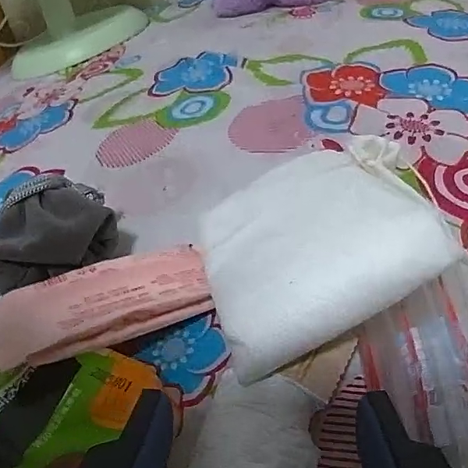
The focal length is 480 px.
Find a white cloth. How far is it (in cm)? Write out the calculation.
Pixel: (329, 237)
Edges: (215, 306), (412, 189)
Size in the image = √((412 - 215)² + (306 - 189)²) = 229 px
Real size ≈ 6.8 cm
Depth = focal length × real size / size in the image = 480 × 6.8 / 229 = 14.3 cm
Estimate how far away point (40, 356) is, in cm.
13.9
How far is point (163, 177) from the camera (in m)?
0.243
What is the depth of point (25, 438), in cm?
12.3
